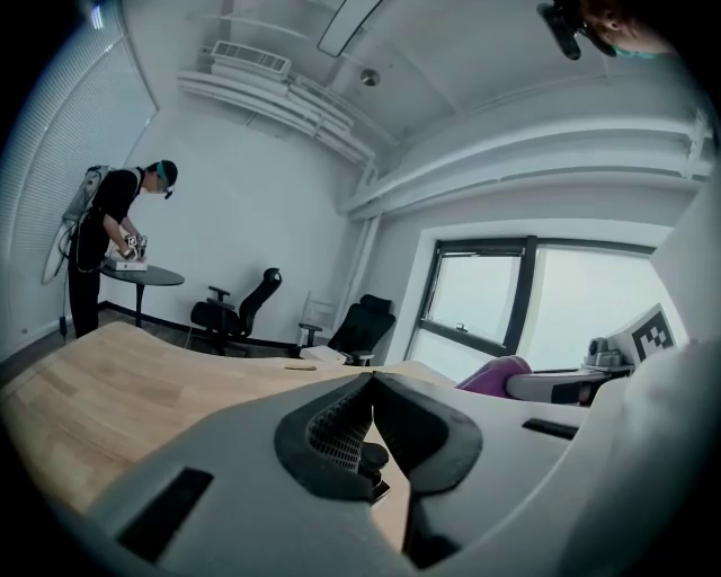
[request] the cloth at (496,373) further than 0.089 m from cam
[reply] Yes.
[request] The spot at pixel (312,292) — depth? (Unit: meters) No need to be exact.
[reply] I'd say 2.1 m.
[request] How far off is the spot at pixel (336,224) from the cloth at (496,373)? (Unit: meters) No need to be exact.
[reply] Estimated: 2.3 m.
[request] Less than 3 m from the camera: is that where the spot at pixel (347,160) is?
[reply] Yes.
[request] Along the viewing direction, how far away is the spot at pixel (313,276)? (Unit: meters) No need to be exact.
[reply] Close to 2.1 m.
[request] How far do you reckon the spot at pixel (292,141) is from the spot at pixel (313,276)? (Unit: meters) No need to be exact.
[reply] Just about 1.8 m.
